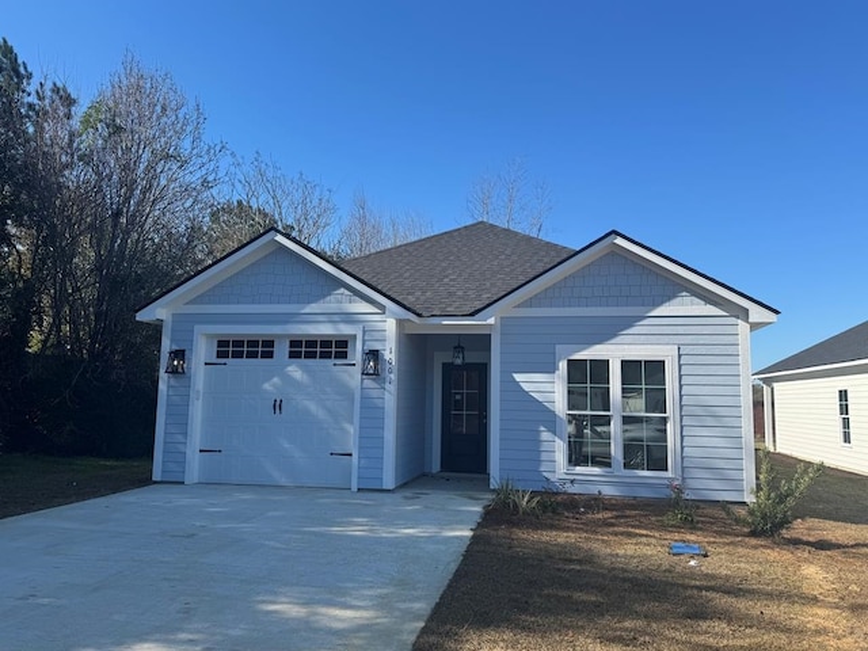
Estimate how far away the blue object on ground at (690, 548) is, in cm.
587.9
